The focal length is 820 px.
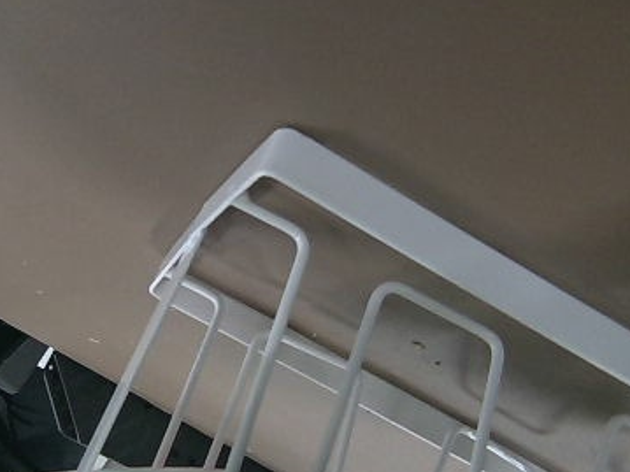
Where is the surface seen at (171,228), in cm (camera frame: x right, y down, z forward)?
(-5.1, -0.3, 29.0)

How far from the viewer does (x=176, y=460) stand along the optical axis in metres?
0.582

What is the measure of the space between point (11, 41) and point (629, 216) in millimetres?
163

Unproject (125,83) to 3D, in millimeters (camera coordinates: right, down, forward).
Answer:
(-51, -41, 217)

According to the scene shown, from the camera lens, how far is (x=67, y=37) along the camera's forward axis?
0.684 ft

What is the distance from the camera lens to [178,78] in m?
0.207

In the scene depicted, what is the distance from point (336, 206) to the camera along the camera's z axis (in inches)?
8.09

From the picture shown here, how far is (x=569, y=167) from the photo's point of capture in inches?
7.22

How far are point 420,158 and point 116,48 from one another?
8.0cm

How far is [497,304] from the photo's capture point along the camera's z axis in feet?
0.716

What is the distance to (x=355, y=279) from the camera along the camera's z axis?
270mm

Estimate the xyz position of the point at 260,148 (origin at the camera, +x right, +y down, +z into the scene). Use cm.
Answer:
(-1.4, -2.3, 21.5)

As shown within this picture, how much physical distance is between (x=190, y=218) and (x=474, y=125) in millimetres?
122

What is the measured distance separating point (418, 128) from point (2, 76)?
0.128 meters

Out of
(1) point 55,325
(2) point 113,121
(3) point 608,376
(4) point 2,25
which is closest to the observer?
(4) point 2,25

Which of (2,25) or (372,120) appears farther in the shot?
(2,25)

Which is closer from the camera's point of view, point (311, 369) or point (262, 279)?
point (262, 279)

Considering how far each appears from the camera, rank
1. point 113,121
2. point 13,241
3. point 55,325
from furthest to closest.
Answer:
point 55,325 → point 13,241 → point 113,121

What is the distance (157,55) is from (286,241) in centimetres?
8.3

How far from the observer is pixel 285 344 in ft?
1.074

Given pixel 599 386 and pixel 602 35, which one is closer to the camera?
pixel 602 35

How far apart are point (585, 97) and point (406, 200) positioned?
60 mm

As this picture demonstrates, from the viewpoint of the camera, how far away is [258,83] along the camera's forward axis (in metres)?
0.196
